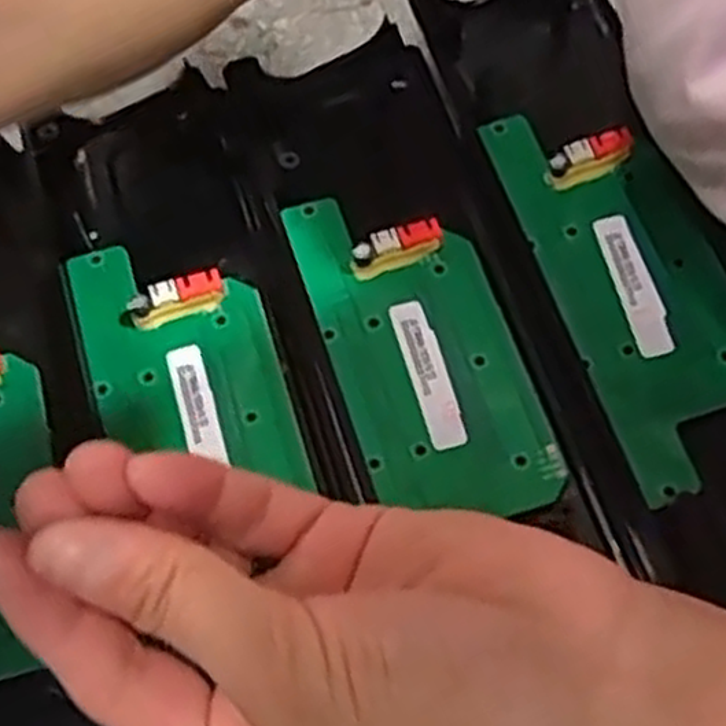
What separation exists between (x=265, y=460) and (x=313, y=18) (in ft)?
0.581

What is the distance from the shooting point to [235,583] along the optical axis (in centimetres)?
17.6

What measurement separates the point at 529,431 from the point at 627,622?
107mm

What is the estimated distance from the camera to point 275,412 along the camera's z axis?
286 mm

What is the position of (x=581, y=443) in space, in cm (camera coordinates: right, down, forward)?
(6.6, 2.5, 29.2)

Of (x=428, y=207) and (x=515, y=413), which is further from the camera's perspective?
(x=428, y=207)

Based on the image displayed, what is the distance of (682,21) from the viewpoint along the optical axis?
0.747ft

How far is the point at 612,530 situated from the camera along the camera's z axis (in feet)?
0.910

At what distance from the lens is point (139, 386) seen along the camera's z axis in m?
0.292

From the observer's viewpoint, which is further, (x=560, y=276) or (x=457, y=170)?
(x=457, y=170)

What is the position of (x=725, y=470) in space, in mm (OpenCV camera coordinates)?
(107, 32, 282)

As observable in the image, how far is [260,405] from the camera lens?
287 millimetres

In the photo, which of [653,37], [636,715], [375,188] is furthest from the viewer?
[375,188]

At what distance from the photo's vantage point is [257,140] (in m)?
0.340

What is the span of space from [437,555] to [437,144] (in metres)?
0.185

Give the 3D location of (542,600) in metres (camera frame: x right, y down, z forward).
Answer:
(0.034, 0.045, 0.177)

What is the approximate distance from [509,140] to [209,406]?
0.134m

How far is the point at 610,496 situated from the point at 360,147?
0.146m

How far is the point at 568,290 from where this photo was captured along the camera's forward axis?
0.304 metres

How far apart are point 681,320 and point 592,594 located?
138 mm

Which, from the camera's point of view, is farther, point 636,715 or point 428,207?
point 428,207

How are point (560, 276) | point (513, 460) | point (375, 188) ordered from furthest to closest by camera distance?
point (375, 188), point (560, 276), point (513, 460)

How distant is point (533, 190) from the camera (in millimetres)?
321
